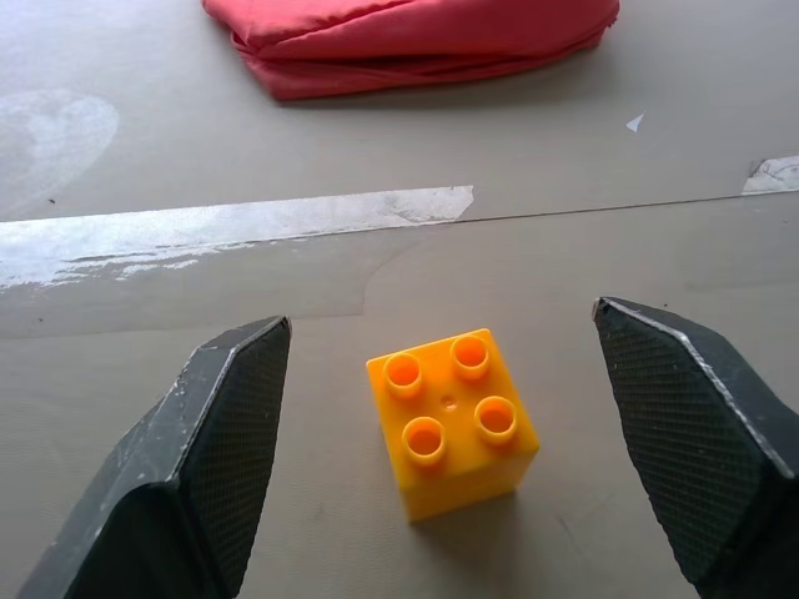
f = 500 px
the yellow cube located at x=451, y=418/the shiny tape strip located at x=225, y=225 closer to camera ... the yellow cube
object width the yellow cube located at x=451, y=418 ... 1 inch
